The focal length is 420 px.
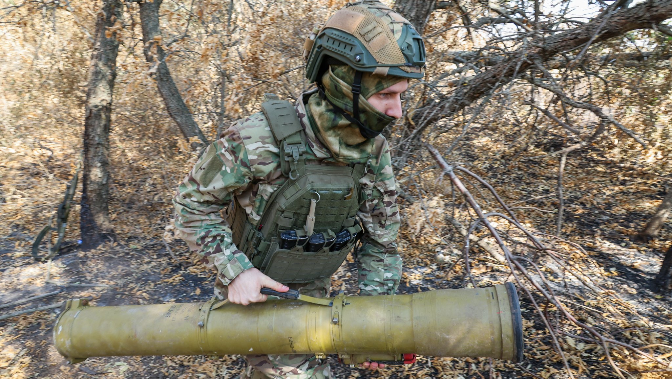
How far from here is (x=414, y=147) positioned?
4.21m

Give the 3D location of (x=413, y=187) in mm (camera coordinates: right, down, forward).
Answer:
(836, -18, 4496)

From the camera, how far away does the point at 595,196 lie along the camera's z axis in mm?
5723

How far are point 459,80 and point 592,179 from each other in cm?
325

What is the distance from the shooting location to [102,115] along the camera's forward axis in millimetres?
5016

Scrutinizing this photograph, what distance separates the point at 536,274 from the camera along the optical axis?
13.9 ft

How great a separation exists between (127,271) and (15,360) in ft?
4.67

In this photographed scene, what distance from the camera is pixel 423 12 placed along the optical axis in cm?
374

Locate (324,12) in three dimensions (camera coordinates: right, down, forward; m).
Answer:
(-0.14, -2.06, 4.86)

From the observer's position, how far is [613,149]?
20.9 feet

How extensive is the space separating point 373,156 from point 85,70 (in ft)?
20.1

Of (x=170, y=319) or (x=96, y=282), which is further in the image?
(x=96, y=282)

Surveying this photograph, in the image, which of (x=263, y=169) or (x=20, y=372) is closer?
(x=263, y=169)

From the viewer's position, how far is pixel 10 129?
23.8 ft

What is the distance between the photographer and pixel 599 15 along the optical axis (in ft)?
11.4

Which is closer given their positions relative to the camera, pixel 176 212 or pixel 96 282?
pixel 176 212

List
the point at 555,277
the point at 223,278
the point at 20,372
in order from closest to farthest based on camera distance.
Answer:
the point at 223,278, the point at 20,372, the point at 555,277

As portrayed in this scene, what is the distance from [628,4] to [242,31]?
389cm

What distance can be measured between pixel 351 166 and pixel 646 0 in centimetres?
289

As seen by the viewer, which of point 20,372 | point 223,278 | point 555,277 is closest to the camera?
point 223,278

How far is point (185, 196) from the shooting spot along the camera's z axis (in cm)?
196

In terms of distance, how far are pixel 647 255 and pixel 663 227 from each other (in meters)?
0.77

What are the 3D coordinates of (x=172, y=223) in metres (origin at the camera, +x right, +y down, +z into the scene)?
(-1.82, 0.37, 4.64)
